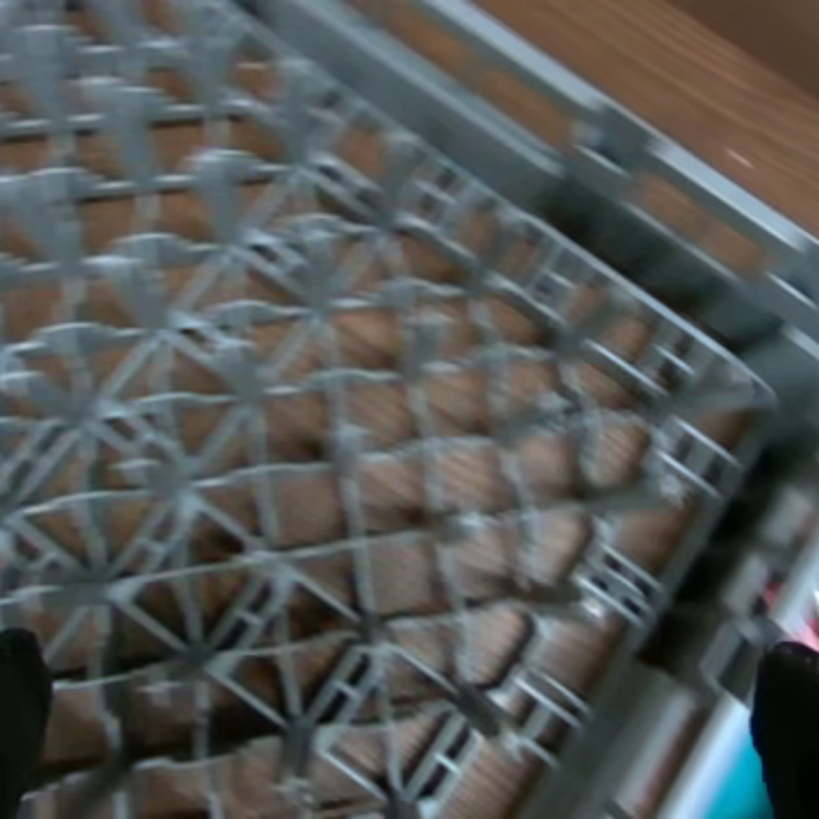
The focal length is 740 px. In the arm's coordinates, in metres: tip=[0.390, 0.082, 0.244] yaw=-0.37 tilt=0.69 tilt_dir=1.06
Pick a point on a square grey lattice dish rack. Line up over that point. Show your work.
Square grey lattice dish rack: pixel (258, 360)
Where the gripper would land: (340, 610)
Gap right in the image: about -0.041 m
Gap up in the image: about 0.114 m
Image right, in the arm's axes = (cos(yaw), sin(yaw)) = (cos(-0.37), sin(-0.37)) = (0.932, -0.362)
Image up, in the arm's axes = (-sin(yaw), cos(yaw)) = (0.362, 0.932)
Move = gap right * image right + gap up * image up = -0.041 * (0.932, -0.362) + 0.114 * (0.362, 0.932) = (0.003, 0.121) m
New position = tip + move = (0.390, 0.082) + (0.003, 0.121) = (0.393, 0.203) m
Distance to move = sqrt(0.003^2 + 0.121^2) = 0.121 m
Lined up before the move (within 0.02 m)? 0.121 >= 0.02, so no
